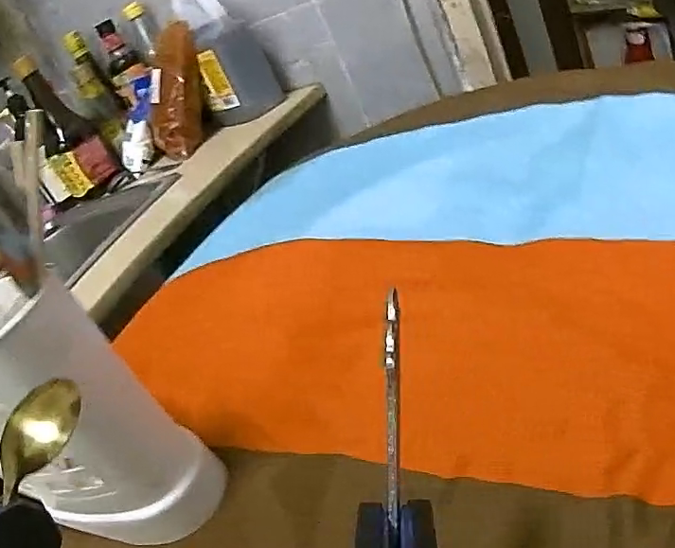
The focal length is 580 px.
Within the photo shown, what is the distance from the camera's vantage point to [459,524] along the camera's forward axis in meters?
0.193

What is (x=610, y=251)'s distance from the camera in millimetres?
277

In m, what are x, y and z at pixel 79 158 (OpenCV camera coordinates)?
(-0.398, -0.190, 0.834)

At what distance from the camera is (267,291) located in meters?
0.365

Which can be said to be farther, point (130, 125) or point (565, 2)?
point (565, 2)

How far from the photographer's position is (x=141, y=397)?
0.796 ft

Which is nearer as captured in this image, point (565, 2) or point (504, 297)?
point (504, 297)

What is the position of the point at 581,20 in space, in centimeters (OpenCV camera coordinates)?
(78.9, -88.8, 171.4)

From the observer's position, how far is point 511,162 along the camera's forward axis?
1.233 feet

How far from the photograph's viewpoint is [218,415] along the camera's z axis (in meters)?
0.303

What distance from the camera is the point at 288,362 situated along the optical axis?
310 millimetres

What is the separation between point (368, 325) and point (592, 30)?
1.852 meters

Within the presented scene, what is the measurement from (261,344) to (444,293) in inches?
4.24

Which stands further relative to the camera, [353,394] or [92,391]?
[353,394]

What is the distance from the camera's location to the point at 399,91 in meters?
0.796

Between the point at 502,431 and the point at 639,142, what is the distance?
223 mm

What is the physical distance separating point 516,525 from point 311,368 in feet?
0.474
